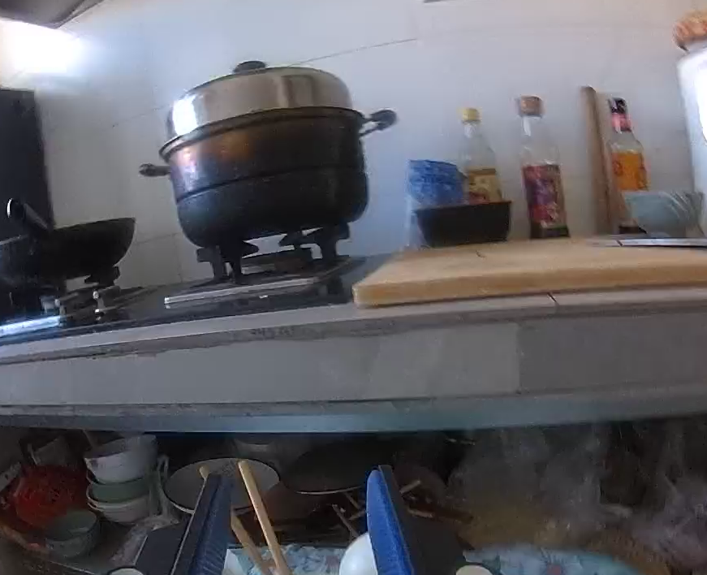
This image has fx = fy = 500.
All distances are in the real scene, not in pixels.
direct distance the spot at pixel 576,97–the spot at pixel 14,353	38.8 inches.
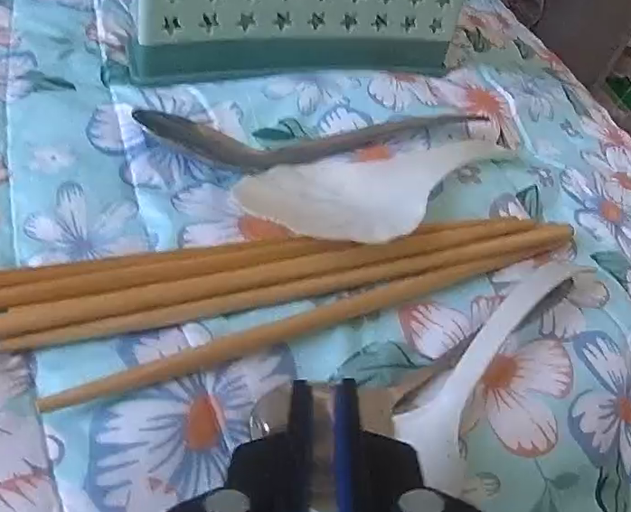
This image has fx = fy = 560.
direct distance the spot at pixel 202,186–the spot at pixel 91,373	3.6 inches.
